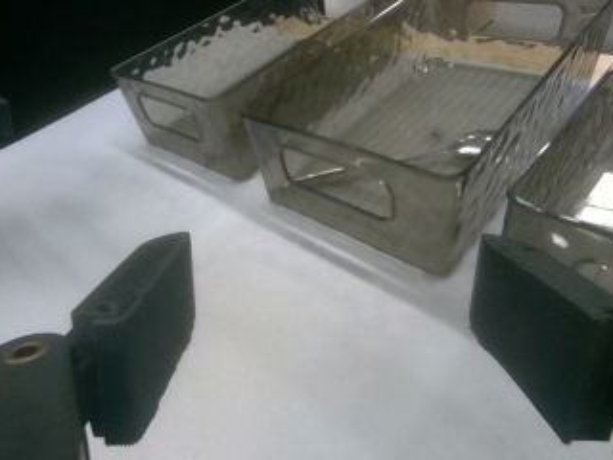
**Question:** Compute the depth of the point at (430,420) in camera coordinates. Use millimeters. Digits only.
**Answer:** 193

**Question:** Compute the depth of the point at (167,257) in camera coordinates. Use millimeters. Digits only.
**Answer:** 82

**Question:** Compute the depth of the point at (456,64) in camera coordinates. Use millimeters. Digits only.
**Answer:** 424

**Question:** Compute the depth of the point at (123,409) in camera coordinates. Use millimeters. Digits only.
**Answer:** 67

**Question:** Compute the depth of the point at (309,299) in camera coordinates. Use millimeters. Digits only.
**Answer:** 253

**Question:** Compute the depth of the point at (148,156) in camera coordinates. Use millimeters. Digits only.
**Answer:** 404

